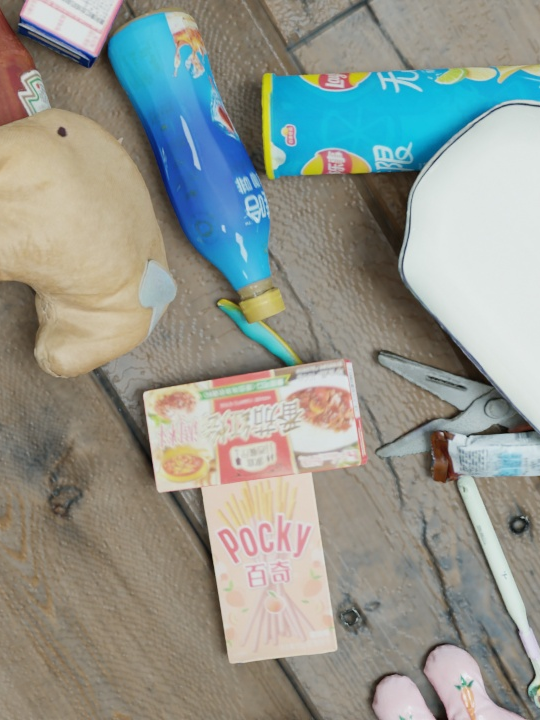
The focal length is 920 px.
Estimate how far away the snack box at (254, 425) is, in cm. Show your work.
Endpoints: (148, 441), (359, 408)
Actual size ≈ 15.1 cm
Size in the image = √((359 − 148)² + (441 − 408)²) = 214 px
Distance from the camera = focal length × actual size ÷ size in the image = 920 × 15.1 ÷ 214 = 64.9 cm
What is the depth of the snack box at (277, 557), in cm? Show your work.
Endpoints: (256, 480), (283, 658)
Actual size ≈ 13.6 cm
Size in the image = √((283 − 256)² + (658 − 480)²) = 180 px
Distance from the camera = focal length × actual size ÷ size in the image = 920 × 13.6 ÷ 180 = 69.5 cm
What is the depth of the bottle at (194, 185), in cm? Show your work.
Endpoints: (142, 15), (264, 320)
Actual size ≈ 23.0 cm
Size in the image = √((264 − 142)² + (320 − 15)²) = 328 px
Distance from the camera = focal length × actual size ÷ size in the image = 920 × 23.0 ÷ 328 = 64.5 cm
